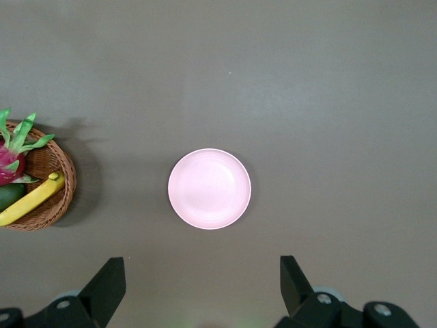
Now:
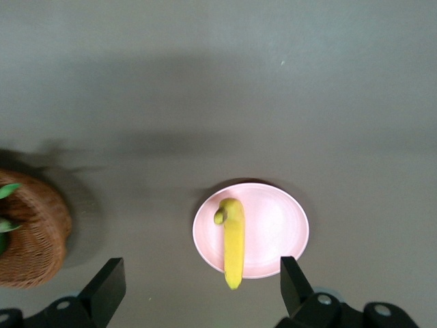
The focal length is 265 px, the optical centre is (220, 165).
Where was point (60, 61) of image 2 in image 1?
[92, 66]
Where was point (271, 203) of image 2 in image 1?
[224, 167]
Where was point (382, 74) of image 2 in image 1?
[288, 81]
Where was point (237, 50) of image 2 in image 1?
[202, 64]
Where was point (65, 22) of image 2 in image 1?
[99, 45]
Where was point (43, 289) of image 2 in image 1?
[40, 248]
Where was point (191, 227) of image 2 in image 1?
[167, 186]
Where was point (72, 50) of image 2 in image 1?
[101, 60]
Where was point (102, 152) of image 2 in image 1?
[109, 127]
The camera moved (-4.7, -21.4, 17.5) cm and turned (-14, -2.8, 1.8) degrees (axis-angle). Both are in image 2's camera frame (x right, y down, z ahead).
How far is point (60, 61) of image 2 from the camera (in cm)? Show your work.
Same point in image 1: (92, 66)
Lens distortion: small
With the camera's turn undone = (92, 66) rotated by (14, 2.8, -1.8) degrees = (88, -9)
Parallax in y = -9 − 61 = -70 px
Pixels from centre = -9 − 165 = -174 px
Depth = (focal length × move down − pixels from centre × move ahead) / parallax = (265 × (-21.4) − (-174) × 17.5) / (-70) = (-5671 − (-3045)) / (-70) = -2626 / (-70) = 37.5 cm
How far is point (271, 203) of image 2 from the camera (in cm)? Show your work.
Same point in image 1: (224, 167)
Lens distortion: small
With the camera's turn undone = (224, 167) rotated by (14, 2.8, -1.8) degrees = (236, 101)
Parallax in y = 101 − 203 = -102 px
Pixels from centre = 101 − 165 = -64 px
Depth = (focal length × move down − pixels from centre × move ahead) / parallax = (265 × (-21.4) − (-64) × 17.5) / (-102) = (-5671 − (-1120)) / (-102) = -4551 / (-102) = 44.6 cm
